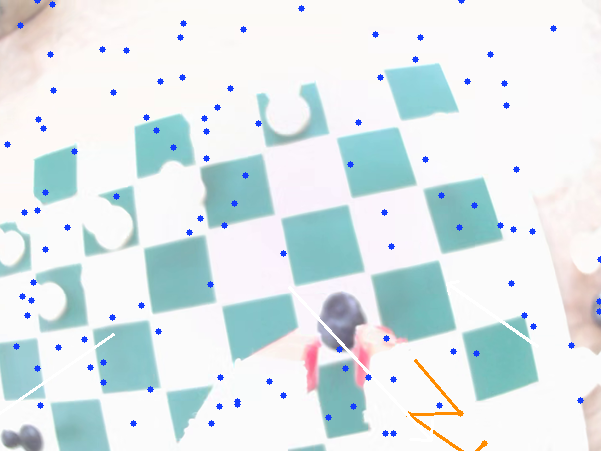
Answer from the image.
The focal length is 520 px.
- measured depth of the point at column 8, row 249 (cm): 26.4
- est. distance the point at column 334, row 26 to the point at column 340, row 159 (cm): 9.3
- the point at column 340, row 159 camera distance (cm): 26.8
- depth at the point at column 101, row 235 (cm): 25.7
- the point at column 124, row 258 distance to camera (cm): 26.0
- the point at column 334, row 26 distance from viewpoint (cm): 29.7
